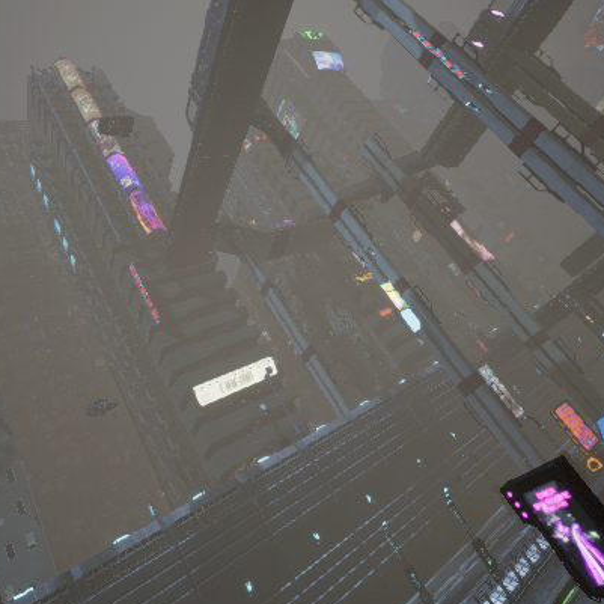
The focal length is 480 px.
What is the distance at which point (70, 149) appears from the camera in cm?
6669

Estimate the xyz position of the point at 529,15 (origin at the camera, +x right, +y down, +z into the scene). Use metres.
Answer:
(18.31, -23.08, 36.27)

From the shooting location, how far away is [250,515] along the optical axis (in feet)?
121

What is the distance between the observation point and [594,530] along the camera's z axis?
501 inches

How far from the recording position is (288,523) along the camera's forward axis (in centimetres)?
3747

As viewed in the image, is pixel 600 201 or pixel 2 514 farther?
pixel 2 514

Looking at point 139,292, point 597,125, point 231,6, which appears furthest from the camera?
point 139,292

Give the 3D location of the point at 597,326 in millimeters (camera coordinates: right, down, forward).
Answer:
(28574, 2146, 45828)

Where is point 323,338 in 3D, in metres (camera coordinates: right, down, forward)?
(3.12, 4.79, 68.83)

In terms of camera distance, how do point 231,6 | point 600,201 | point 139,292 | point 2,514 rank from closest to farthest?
1. point 600,201
2. point 231,6
3. point 2,514
4. point 139,292

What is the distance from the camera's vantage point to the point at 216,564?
34.2 meters

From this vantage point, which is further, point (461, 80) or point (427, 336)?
point (427, 336)

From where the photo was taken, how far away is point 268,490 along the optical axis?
38256mm

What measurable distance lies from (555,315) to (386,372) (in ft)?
75.4

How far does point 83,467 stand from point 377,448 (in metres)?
46.9

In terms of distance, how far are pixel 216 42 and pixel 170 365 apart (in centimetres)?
3294

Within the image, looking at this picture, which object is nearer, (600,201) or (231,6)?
(600,201)

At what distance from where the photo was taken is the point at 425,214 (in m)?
47.5

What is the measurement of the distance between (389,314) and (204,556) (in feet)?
138

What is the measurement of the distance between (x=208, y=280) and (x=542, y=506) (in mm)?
52914

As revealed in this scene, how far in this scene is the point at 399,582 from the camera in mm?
38174

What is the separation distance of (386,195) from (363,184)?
4.08 meters

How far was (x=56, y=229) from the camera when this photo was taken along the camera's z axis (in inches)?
2762
